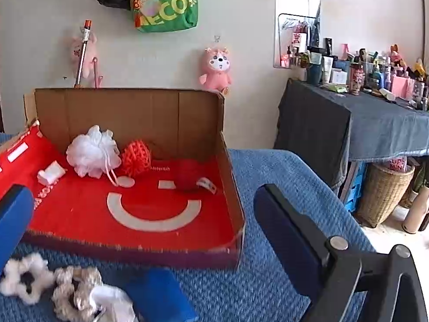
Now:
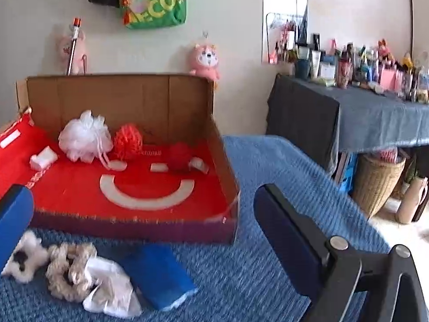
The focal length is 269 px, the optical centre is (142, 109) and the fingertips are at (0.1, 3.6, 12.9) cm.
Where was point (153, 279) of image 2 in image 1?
[156, 306]
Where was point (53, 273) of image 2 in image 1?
[58, 297]
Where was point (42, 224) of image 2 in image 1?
[49, 246]
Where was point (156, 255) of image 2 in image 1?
[159, 281]
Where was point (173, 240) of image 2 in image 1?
[177, 266]
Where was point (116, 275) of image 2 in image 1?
[120, 301]
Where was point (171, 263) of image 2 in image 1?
[174, 289]
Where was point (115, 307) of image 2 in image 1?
out of view
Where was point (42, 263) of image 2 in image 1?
[48, 285]
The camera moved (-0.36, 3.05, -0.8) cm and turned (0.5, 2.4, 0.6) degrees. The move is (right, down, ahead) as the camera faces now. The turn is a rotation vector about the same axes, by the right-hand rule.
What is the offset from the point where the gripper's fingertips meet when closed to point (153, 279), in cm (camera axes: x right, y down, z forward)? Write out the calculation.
Same point in image 1: (156, 306)
Lens distortion: too large to triangulate
Depth ≈ 20.3 cm
Right of the camera ≈ 1.0 cm
Down from the camera ≈ 15.0 cm
Offset = (right, down, depth) − fingertips = (1.0, 15.0, 20.3) − (0.1, 3.6, 12.9) = (0.9, 11.4, 7.4) cm
Is that point where the fingertips would close? no
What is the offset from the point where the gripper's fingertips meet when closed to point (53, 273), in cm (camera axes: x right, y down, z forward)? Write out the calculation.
Same point in image 1: (58, 297)
Lens distortion: too large to triangulate
Depth ≈ 20.0 cm
Right of the camera ≈ -8.1 cm
Down from the camera ≈ 14.8 cm
Offset = (right, down, depth) − fingertips = (-8.1, 14.8, 20.0) − (0.1, 3.6, 12.9) = (-8.2, 11.2, 7.1) cm
Is that point where the fingertips would close? no
